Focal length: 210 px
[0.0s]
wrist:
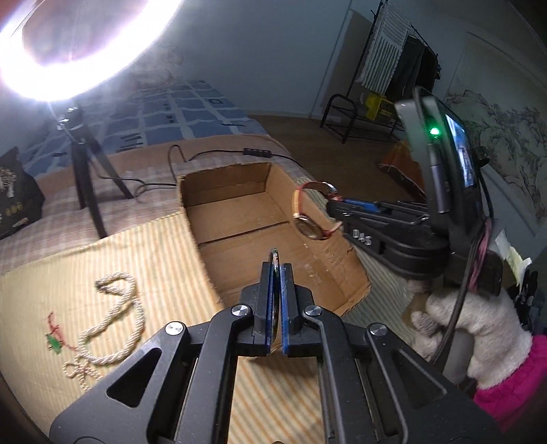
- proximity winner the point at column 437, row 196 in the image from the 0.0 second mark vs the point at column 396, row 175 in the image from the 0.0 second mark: The point at column 437, row 196 in the image from the 0.0 second mark.
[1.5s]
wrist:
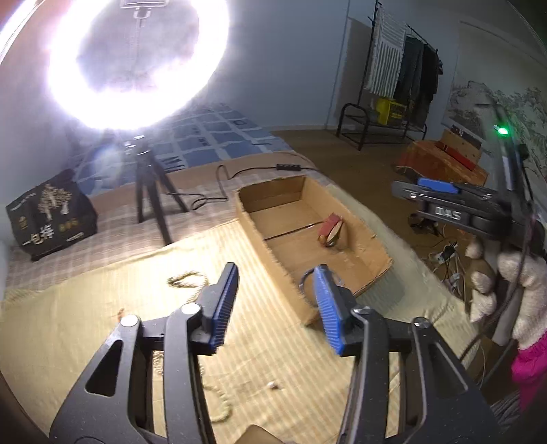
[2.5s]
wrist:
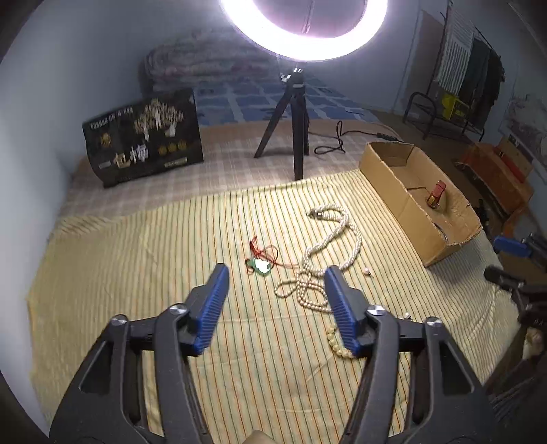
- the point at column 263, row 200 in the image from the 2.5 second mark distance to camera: 33.6 cm.
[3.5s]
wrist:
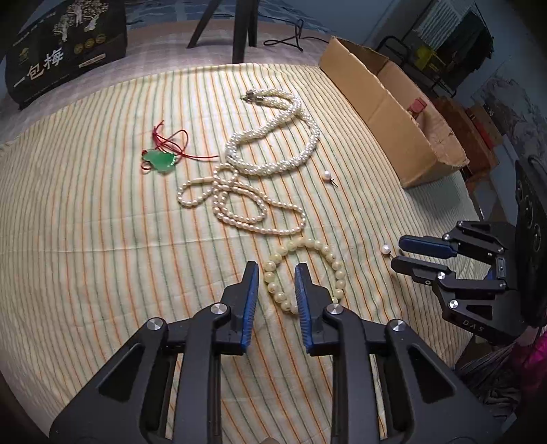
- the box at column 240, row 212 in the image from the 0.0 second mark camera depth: 33.9 cm.
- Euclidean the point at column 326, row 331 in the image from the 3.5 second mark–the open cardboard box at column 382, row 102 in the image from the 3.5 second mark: 25.0 cm.
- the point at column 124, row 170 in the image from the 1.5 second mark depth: 55.0 cm.
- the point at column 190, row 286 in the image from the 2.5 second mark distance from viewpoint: 23.4 cm.
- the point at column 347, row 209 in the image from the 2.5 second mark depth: 33.2 cm.
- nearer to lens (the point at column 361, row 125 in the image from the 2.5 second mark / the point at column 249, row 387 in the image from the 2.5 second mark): The point at column 249, row 387 in the image from the 2.5 second mark.
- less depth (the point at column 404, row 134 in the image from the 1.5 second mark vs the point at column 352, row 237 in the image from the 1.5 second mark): The point at column 352, row 237 in the image from the 1.5 second mark.
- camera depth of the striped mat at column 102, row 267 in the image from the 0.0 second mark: 21.1 cm.
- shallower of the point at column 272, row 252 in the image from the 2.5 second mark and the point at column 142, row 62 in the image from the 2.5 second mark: The point at column 272, row 252 in the image from the 2.5 second mark.
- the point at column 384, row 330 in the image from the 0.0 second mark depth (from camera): 6.0 cm.
